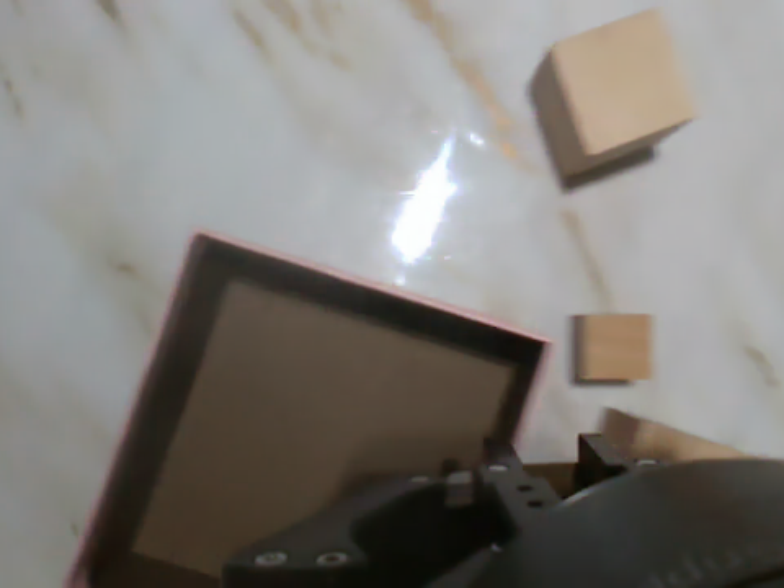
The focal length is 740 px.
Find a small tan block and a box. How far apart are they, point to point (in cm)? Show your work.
Small tan block: pixel (611, 334), depth ~ 32.7 cm
Box: pixel (325, 383), depth ~ 34.8 cm
Difference across the image ~ 13.2 cm
Depth difference = 34.8 - 32.7 = 2.1 cm
Straight-line distance = sqrt(difference across the image**2 + depth difference**2) = sqrt(13.2**2 + 2.1**2) = 13.4 cm
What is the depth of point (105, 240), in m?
0.347
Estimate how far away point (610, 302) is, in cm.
35.7
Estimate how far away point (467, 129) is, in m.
0.355
